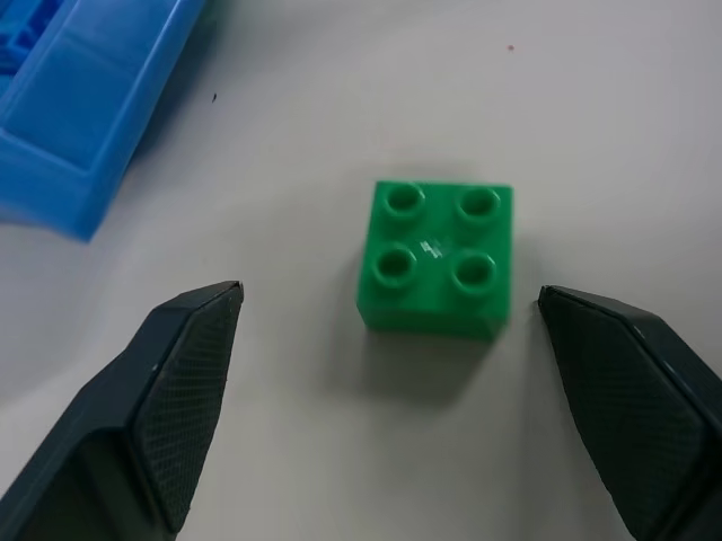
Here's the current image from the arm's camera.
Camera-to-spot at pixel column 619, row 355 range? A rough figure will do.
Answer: 3 inches
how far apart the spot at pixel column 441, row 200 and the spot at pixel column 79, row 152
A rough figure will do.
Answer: 4 inches
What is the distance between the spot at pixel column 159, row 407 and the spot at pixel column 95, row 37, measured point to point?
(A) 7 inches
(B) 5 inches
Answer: (B) 5 inches
